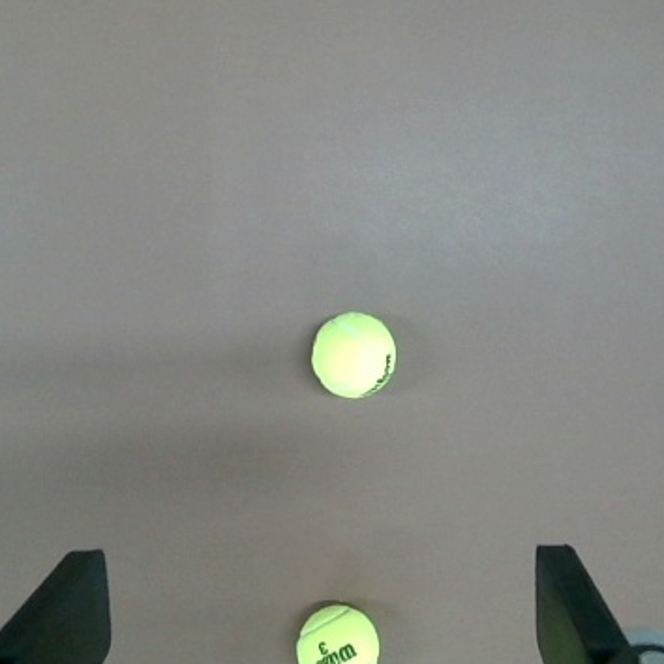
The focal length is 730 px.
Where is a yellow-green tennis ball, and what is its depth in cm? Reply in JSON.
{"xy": [338, 638], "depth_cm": 57.6}
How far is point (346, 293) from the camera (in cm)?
61.2
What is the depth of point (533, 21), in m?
0.602
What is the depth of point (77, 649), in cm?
13.4
